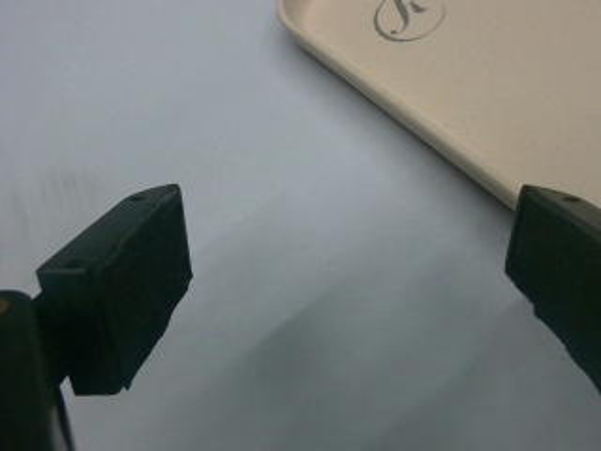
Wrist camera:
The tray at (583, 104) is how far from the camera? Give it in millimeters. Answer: around 128mm
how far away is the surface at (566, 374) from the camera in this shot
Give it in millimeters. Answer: around 99mm
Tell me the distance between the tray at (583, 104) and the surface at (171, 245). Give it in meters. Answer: around 0.134m
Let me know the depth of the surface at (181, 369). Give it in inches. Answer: around 5.0in
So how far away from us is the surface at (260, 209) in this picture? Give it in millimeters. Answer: around 146mm
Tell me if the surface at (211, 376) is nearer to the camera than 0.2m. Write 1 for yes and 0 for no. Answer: 1
